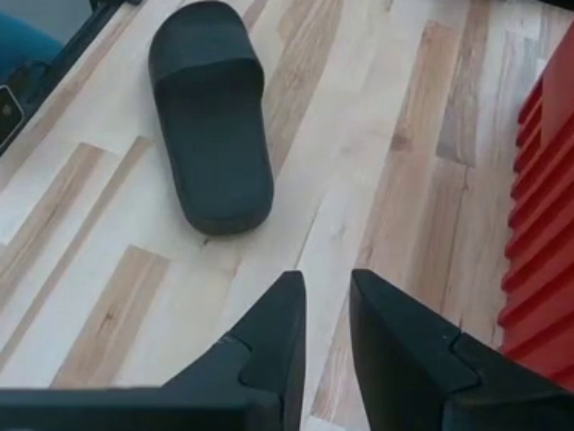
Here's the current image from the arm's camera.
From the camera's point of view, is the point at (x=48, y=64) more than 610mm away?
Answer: Nope.
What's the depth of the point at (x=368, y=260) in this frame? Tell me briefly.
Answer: It's roughly 418mm from the lens.
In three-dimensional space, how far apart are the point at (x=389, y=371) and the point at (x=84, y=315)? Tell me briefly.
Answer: About 341mm.
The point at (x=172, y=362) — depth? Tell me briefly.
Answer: 364mm.
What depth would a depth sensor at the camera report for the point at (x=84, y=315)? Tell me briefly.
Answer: 373mm from the camera.
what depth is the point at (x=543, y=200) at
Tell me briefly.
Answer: About 381mm.
